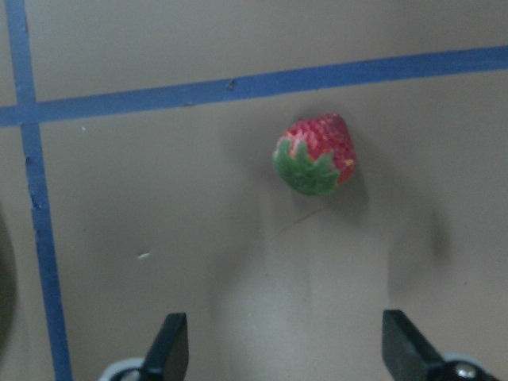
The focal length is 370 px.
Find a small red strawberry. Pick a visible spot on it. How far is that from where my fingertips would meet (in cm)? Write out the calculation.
Where the fingertips would meet: at (283, 324), depth: about 16.0 cm
Small red strawberry: at (314, 156), depth: about 13.7 cm
Forward = object depth - fingertip depth = 13.7 - 16.0 = -2.3 cm
Right of the fingertips: about 1.0 cm
Down from the fingertips: about -7.1 cm
Total distance = sqrt(forward^2 + right^2 + down^2) = sqrt((-2.3)^2 + 1.0^2 + (-7.1)^2) = 7.5 cm
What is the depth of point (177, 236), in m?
0.175
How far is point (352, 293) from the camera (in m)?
0.170
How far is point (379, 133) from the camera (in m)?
0.162
